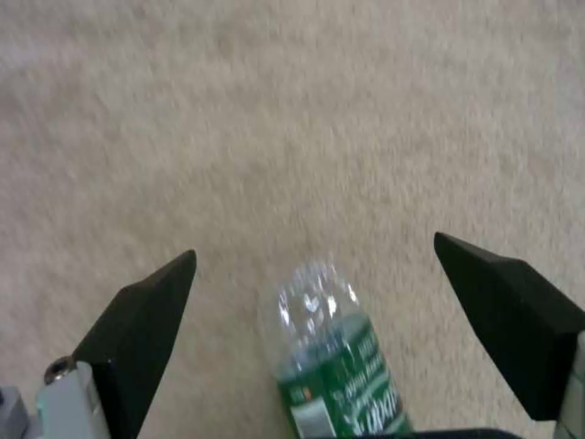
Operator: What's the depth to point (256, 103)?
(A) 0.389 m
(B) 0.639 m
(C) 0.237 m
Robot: (C) 0.237 m
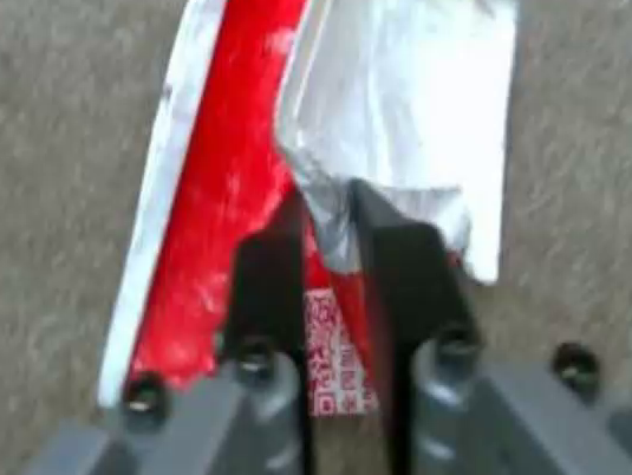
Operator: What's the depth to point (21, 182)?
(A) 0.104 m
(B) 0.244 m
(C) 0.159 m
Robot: (C) 0.159 m
